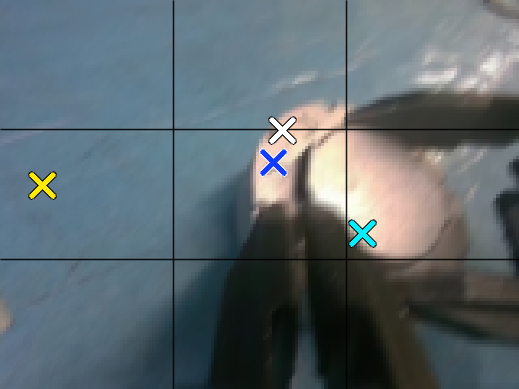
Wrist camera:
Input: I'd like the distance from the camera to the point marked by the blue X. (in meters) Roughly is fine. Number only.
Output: 0.12
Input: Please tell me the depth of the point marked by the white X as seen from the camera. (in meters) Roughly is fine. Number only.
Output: 0.13
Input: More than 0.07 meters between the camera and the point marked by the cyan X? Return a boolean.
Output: true
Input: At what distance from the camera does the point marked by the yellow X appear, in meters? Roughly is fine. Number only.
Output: 0.12
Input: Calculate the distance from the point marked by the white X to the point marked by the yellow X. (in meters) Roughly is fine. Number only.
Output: 0.10
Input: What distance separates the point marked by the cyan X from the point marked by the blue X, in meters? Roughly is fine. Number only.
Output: 0.04
